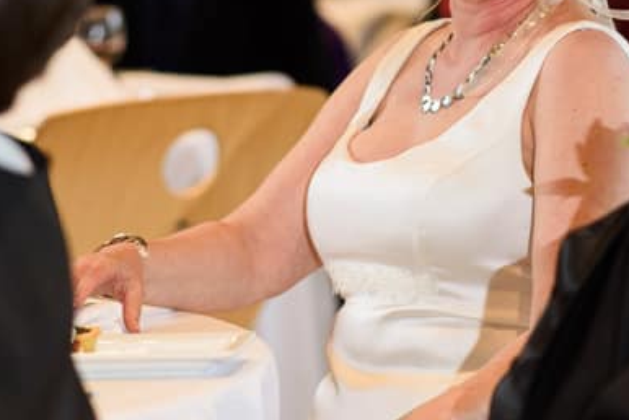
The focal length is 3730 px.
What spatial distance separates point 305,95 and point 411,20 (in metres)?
4.99

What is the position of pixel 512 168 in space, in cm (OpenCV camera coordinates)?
(25, -5, 466)

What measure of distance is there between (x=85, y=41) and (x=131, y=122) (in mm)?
1773

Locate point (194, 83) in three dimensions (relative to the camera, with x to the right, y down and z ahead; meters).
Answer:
(-0.27, -0.28, 8.37)

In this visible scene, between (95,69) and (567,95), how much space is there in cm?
310

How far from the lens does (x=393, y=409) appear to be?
4810 mm

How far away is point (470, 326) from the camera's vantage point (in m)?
4.75

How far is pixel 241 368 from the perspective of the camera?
401 cm

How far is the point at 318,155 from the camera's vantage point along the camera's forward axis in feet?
16.6

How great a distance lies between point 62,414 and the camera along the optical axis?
3.05 meters

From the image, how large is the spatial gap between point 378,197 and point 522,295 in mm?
221

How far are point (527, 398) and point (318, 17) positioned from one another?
19.0ft

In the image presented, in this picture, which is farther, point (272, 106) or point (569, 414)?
point (272, 106)

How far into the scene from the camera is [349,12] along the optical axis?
37.7 ft

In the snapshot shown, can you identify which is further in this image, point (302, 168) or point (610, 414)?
point (302, 168)

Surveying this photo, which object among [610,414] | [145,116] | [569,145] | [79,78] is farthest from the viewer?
[79,78]

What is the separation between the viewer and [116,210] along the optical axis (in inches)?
239

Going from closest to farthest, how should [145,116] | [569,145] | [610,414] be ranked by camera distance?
[610,414], [569,145], [145,116]

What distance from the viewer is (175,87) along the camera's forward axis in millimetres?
8229

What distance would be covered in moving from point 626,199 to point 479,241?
11.8 inches

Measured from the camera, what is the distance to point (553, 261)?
14.4 ft

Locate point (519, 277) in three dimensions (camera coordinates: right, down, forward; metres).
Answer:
(0.26, 0.09, 4.70)
